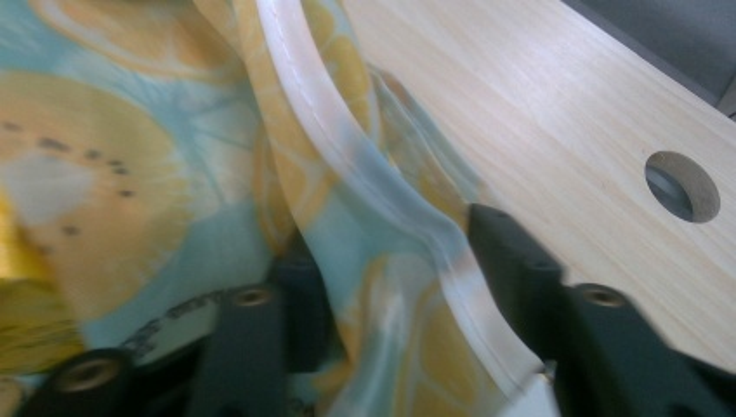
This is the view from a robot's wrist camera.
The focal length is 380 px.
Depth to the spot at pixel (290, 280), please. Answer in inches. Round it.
Estimated at 3 inches.
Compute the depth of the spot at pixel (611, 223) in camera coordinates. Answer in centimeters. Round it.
Maybe 21 centimeters.
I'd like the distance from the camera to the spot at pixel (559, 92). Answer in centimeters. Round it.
Roughly 25 centimeters.
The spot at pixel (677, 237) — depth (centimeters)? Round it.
It's about 22 centimeters away.
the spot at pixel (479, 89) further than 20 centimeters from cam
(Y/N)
Y
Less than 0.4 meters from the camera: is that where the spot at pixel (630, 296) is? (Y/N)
Y
